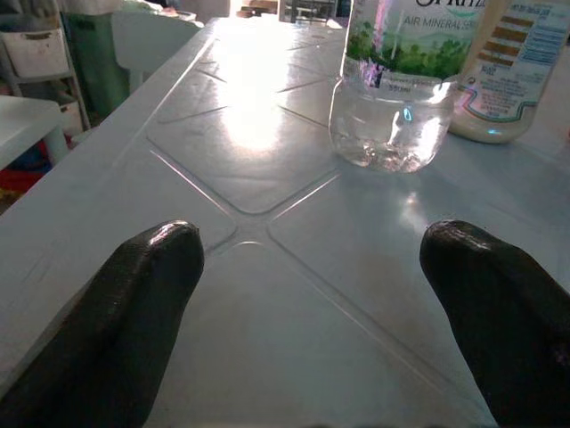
From the camera's viewpoint, the closer of the point at (x=174, y=232) and the point at (x=276, y=74) is the point at (x=174, y=232).
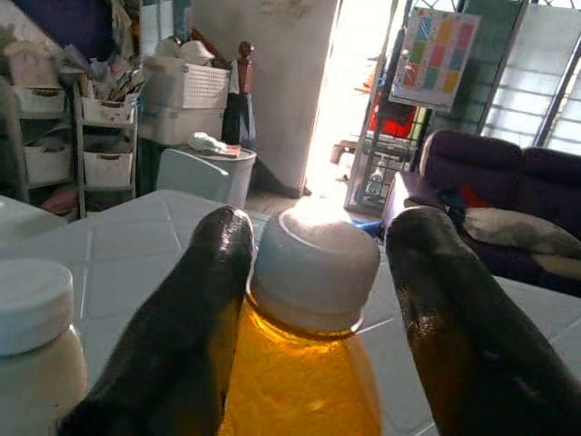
From the camera's viewpoint, the closer of the point at (x=28, y=293) and the point at (x=274, y=377) is the point at (x=274, y=377).
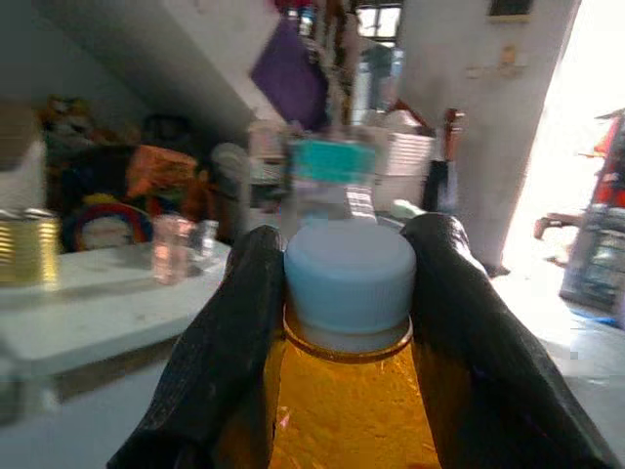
From the camera's viewpoint, the closer of the point at (x=583, y=342) and the point at (x=37, y=227) is the point at (x=583, y=342).
